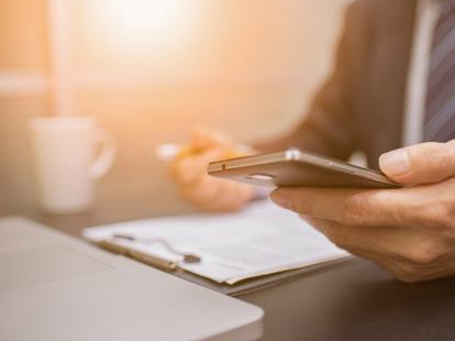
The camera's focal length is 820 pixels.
> Before I do anything, I need to know how wide the white ceramic mug is. I need it in centimeters.
I'd put it at 11.6 centimetres.
> Need to know how long the printed document is before moving on. I need it in centimeters.
Estimated 25.8 centimetres.
> The printed document is how far from the camera? I need it in centimeters.
About 80.1 centimetres.
